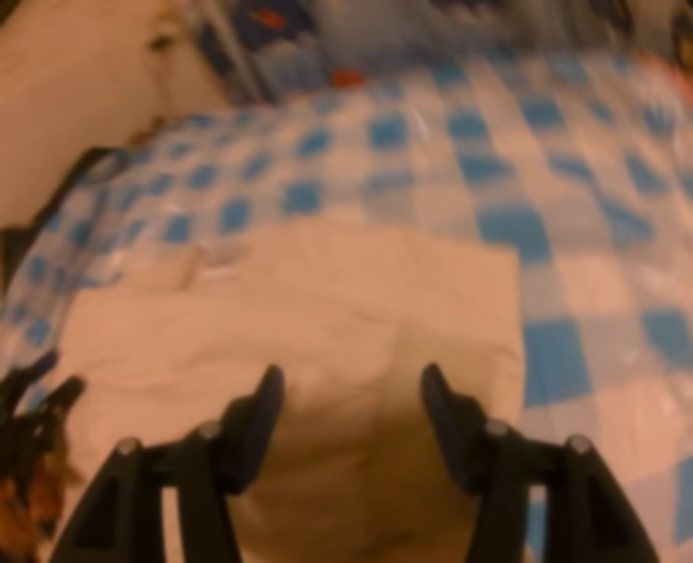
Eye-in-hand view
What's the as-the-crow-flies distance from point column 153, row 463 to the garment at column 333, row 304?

My estimate is 12.7 centimeters.

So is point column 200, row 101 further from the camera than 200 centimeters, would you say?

No.

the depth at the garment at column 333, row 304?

Estimated at 17.3 centimeters.

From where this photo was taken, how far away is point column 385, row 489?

Approximately 10.0 centimeters.

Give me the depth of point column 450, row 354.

It's about 13.1 centimeters away.

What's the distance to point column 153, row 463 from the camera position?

Depth: 6.2 centimeters.

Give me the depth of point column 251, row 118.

Looks like 55.0 centimeters.

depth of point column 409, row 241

About 19.9 centimeters.

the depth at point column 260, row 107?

About 58.6 centimeters from the camera.

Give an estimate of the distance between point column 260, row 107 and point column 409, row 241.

It's about 58.9 centimeters.

